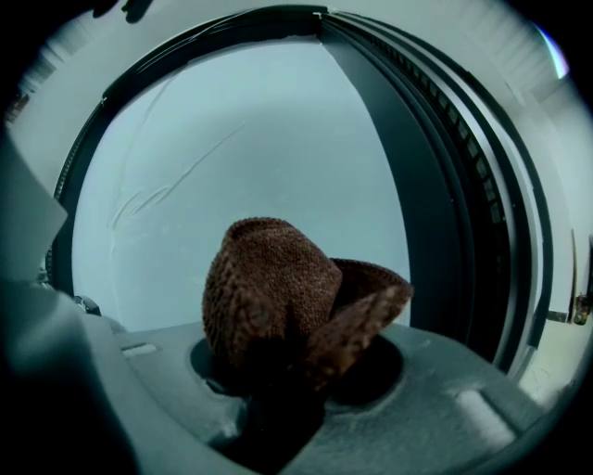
In this picture, how far from the camera is pixel (400, 204)?
[A] 0.180 metres
[B] 0.123 metres
[C] 0.266 metres
B
Can you tell me whether pixel (212, 127) or pixel (425, 223) is closer to the camera?
[A] pixel (212, 127)
[B] pixel (425, 223)
B
Pixel (368, 237) is how far from the camera?
[A] 0.205 metres
[B] 0.351 metres
[C] 0.070 metres
[D] 0.120 metres
D
how far is pixel (400, 204) from pixel (189, 296) in real life
[A] 0.232 metres
[B] 0.112 metres
[C] 0.054 metres
A
Distance between pixel (407, 262) and pixel (210, 229) please
[A] 0.193 metres
[B] 0.054 metres
[C] 0.083 metres
[D] 0.127 metres
A
Find the distance between pixel (368, 237) and pixel (212, 127).
[A] 0.222 metres
[B] 1.919 metres
[C] 0.456 metres
[D] 0.936 metres
A
